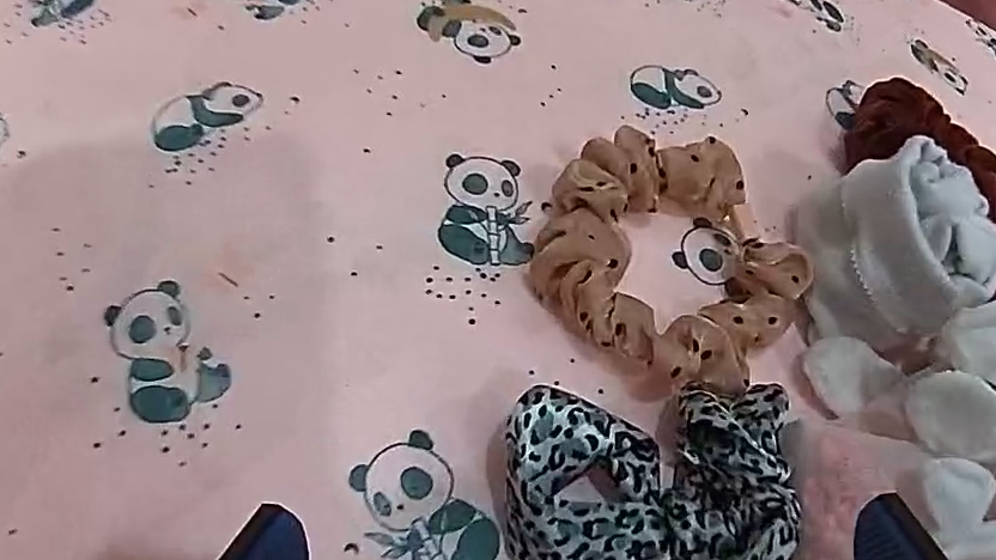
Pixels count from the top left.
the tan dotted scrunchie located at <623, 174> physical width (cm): 7
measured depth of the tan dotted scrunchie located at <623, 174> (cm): 19
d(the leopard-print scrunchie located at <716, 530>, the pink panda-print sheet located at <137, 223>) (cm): 15
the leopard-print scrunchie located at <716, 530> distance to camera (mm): 141
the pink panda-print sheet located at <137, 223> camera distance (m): 0.16
